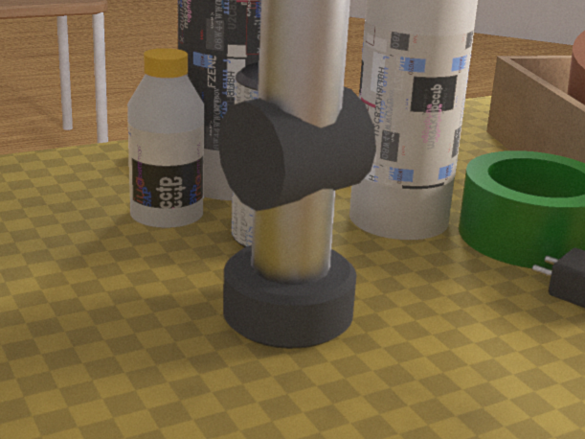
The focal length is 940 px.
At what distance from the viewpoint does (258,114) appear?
493 mm

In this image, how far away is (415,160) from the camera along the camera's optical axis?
2.146ft

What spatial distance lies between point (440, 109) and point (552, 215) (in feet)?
0.342

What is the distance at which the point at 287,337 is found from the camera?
53.3 centimetres

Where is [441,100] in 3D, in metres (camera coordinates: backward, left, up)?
(-0.639, -0.102, 0.082)

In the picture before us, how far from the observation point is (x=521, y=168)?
2.337 feet

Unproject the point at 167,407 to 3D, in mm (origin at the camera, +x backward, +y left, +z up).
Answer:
(-485, 65, -97)

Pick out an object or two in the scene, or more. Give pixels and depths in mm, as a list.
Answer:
- bottle [166,143]: 652 mm

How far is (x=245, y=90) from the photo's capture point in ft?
1.983

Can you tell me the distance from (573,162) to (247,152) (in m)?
0.309

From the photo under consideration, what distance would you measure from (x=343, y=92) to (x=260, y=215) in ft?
0.272

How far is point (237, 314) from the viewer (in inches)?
21.36

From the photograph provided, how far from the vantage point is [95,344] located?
0.536 metres

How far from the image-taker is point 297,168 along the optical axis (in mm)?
491

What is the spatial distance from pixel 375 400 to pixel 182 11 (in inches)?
13.30
